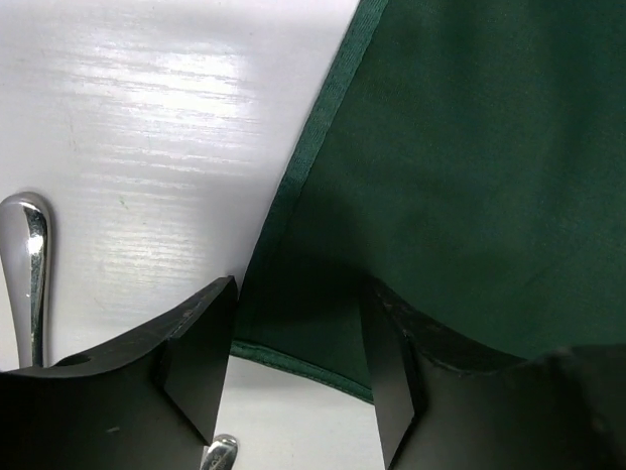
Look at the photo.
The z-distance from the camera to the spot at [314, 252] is fifteen centimetres.
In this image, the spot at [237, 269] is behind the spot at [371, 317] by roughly two centimetres.
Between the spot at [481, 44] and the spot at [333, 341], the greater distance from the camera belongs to the spot at [333, 341].
